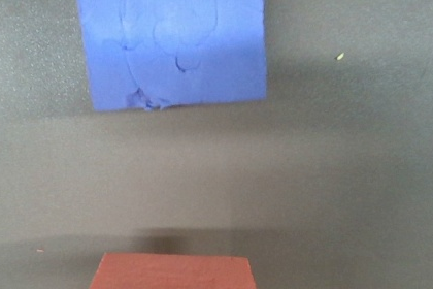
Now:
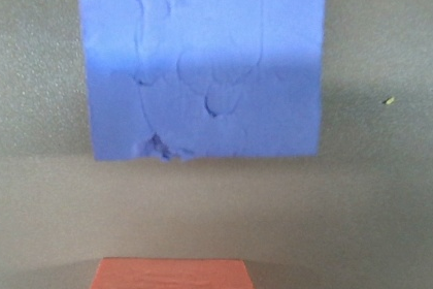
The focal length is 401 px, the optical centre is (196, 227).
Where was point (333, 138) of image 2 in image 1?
[294, 91]
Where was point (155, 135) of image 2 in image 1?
[139, 89]
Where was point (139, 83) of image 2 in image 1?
[124, 48]
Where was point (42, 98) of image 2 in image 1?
[48, 68]
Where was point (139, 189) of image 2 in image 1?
[133, 142]
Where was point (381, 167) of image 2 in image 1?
[337, 114]
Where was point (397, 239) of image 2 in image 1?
[354, 177]
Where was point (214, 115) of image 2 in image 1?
[183, 70]
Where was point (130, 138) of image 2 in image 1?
[120, 92]
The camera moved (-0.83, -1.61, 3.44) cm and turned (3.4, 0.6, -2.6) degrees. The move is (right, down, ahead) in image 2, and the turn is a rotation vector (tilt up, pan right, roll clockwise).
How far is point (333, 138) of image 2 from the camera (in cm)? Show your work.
Same point in image 1: (294, 91)
Lens distortion: small
Corrected for the turn = (294, 91) rotated by (-3.4, -0.6, 2.6) degrees = (293, 122)
Shift in x = 293 - 333 = -40 px
Pixels from centre = 293 - 196 = 97 px
Depth = (focal length · move right - pixels from centre · move ahead) / shift = (401 · (-0.83) - 97 · 3.44) / (-40) = (-332.83 - 333.68) / (-40) = -666.51 / (-40) = 16.7 cm
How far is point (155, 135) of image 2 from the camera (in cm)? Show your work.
Same point in image 1: (139, 89)
Lens distortion: small
Corrected for the turn = (139, 89) rotated by (-3.4, -0.6, 2.6) degrees = (141, 112)
Shift in y = 112 - 135 = -23 px
Pixels from centre = 112 - 227 = -115 px
Depth = (focal length · move down - pixels from centre · move ahead) / shift = (401 · (-1.61) - (-115) · 3.44) / (-23) = (-645.61 - (-395.6)) / (-23) = -250.01 / (-23) = 10.9 cm
